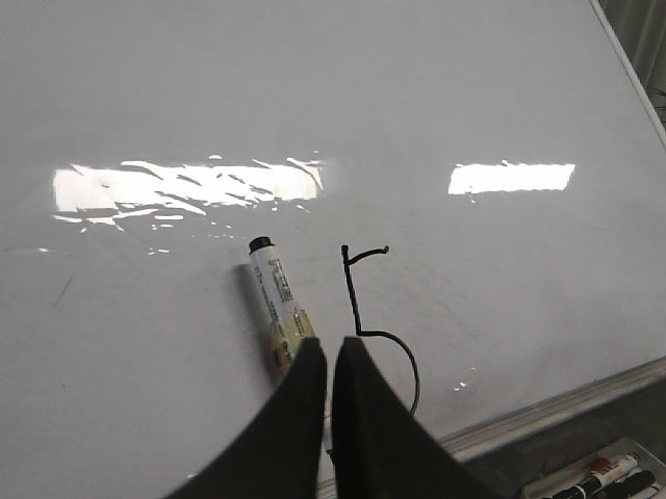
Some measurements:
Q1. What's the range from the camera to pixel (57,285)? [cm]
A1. It's roughly 25.8 centimetres from the lens.

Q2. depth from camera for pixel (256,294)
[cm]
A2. That's 30.8 centimetres.

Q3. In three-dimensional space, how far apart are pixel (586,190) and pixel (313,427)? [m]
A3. It comes to 0.527 metres.

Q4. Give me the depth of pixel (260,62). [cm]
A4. 37.6 centimetres or so.

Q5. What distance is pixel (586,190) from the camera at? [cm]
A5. 53.0 centimetres or so.

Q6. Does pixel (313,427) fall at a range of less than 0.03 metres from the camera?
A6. no

